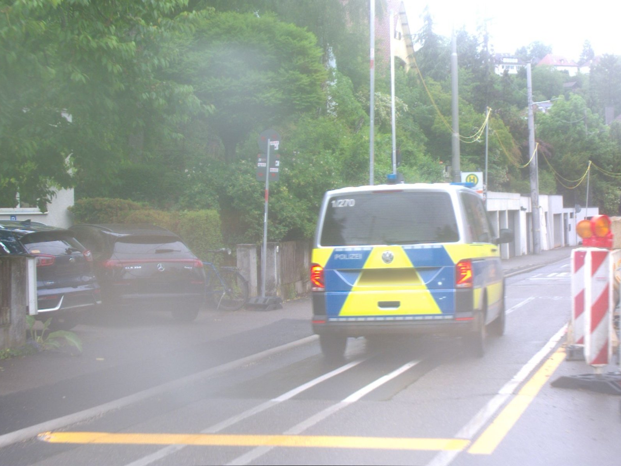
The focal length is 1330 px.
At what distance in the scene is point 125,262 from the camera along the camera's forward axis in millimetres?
18996

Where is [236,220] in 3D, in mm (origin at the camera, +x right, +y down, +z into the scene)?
(-1459, -242, 26341)

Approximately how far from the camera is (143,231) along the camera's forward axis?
1954cm

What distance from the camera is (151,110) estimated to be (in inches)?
619

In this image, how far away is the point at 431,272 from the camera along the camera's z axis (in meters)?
13.7

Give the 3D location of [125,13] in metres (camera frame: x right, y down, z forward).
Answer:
(-1.94, -2.28, 13.89)

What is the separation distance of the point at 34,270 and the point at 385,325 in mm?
4074

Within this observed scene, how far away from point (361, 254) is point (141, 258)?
19.8 ft

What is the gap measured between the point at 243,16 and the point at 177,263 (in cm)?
916

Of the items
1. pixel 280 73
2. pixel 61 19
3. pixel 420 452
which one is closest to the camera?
pixel 420 452

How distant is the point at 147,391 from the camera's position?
12340 millimetres

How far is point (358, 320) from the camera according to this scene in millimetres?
13924

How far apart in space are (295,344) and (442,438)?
289 inches

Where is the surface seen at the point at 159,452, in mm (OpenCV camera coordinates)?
(-1037, 1496, 9109)

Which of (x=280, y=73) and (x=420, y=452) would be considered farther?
(x=280, y=73)

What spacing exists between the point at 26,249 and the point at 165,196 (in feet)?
35.9

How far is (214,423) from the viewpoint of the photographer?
34.1 ft

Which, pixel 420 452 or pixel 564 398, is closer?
pixel 420 452

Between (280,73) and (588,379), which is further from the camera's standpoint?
(280,73)

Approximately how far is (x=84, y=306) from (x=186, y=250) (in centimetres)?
239

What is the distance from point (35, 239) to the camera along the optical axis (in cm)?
1722

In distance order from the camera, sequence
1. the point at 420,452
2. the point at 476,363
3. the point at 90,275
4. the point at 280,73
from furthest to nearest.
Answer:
the point at 280,73 → the point at 90,275 → the point at 476,363 → the point at 420,452

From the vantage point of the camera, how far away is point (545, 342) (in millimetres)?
16781
